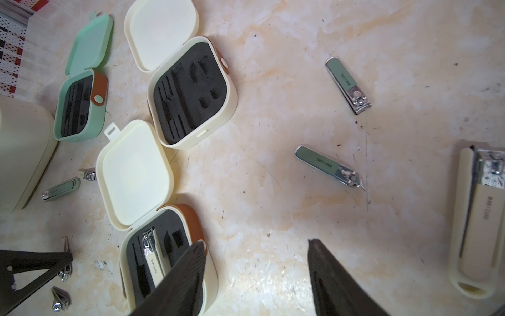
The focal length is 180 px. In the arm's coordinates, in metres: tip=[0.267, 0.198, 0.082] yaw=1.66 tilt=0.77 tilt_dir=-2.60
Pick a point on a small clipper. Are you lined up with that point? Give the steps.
Small clipper: pixel (356, 99)
Going straight down, the gripper lands at: (285, 232)
Gap right in the image ≈ 0.067 m
Gap up in the image ≈ 0.106 m
Image right, in the arm's axes = (cos(yaw), sin(yaw)) = (cos(1.66), sin(1.66)) = (-0.089, 0.996)
Image up, in the arm's axes = (-sin(yaw), cos(yaw)) = (-0.996, -0.089)
Move = gap right × image right + gap up × image up = 0.067 × (-0.089, 0.996) + 0.106 × (-0.996, -0.089) = (-0.112, 0.057) m
Target = tip + move = (0.267, 0.198) + (-0.112, 0.057) = (0.155, 0.255) m
Length of the move = √((-0.112)² + 0.057²) = 0.126 m
Lined up (within 0.02 m)? 0.126 ≥ 0.02, so no
